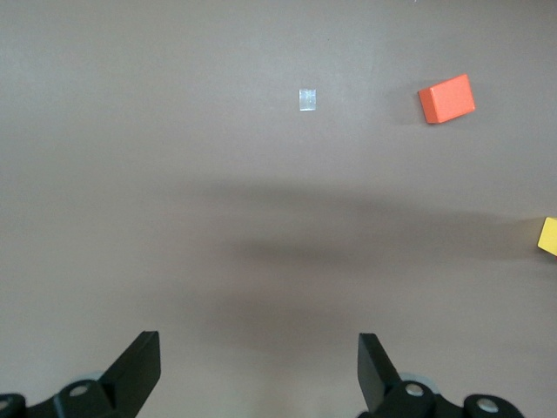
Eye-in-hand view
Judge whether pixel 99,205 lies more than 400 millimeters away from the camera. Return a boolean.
True
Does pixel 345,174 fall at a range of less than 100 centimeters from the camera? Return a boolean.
True
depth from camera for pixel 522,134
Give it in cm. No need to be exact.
The depth is 49 centimeters.
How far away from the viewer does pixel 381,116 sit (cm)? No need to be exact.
The depth is 49 centimeters.
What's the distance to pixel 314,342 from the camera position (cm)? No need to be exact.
61 centimeters, roughly.
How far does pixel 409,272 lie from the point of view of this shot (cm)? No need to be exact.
Close to 56 centimeters.
